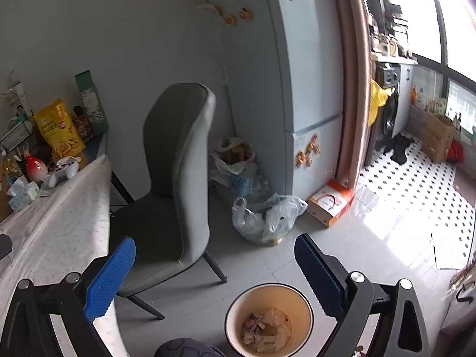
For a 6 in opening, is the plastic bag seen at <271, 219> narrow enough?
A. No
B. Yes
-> A
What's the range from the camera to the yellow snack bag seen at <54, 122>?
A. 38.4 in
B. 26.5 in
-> B
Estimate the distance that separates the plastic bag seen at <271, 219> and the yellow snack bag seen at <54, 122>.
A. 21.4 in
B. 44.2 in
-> B
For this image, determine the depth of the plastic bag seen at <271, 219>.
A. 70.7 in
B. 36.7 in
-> B
